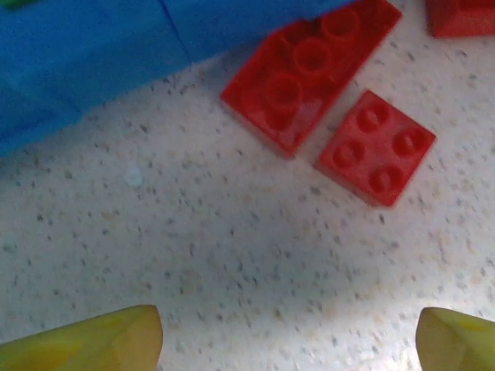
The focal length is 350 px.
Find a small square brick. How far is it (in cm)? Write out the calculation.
Location: (375, 147)
Edges: (339, 126), (412, 175)
Apparent span = √((412 - 339)² + (175 - 126)²) = 88 px
Actual span ≈ 3.1 cm
Distance = focal length · actual span / apparent span = 350 · 3.1 / 88 = 12.3 cm
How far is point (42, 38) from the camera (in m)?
0.080
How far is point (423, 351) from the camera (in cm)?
9.0
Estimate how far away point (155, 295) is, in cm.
13.6
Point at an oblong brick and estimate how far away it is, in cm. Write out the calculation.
Location: (305, 72)
Edges: (255, 127), (350, 4)
Apparent span = √((350 - 255)² + (127 - 4)²) = 155 px
Actual span ≈ 5.5 cm
Distance = focal length · actual span / apparent span = 350 · 5.5 / 155 = 12.4 cm
